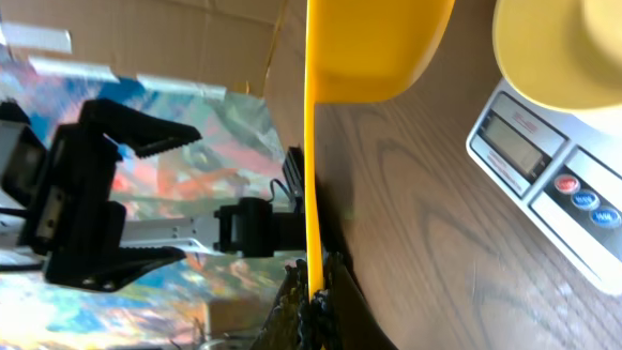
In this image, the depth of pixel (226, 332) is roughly 1.562 m.
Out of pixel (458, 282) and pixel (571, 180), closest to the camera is pixel (571, 180).
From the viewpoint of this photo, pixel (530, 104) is 0.247 m away.
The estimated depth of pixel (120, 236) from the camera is 0.281 m.
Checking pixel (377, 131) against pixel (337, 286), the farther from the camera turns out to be pixel (377, 131).
